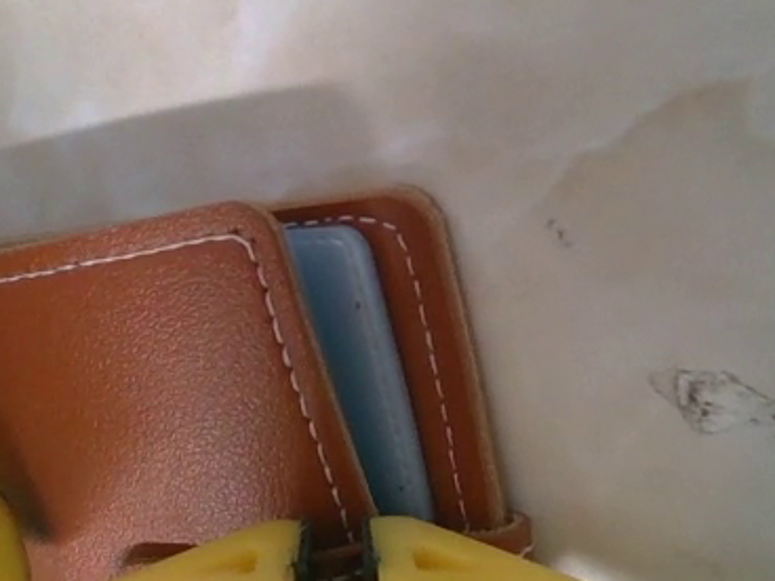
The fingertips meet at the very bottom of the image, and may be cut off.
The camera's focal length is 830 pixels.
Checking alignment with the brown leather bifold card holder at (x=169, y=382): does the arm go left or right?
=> left
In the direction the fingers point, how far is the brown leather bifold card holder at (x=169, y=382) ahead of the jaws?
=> approx. 9 millimeters
